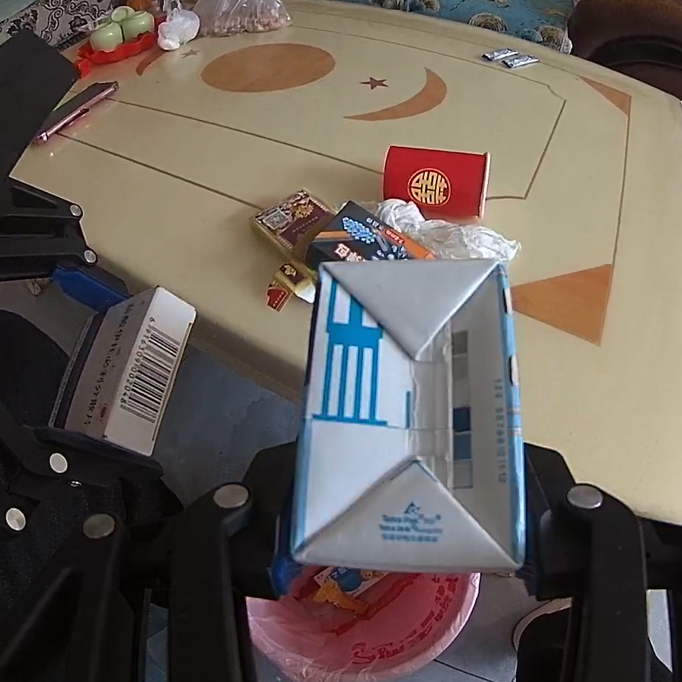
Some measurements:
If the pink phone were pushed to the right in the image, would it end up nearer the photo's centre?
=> yes
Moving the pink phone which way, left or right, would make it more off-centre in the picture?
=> left
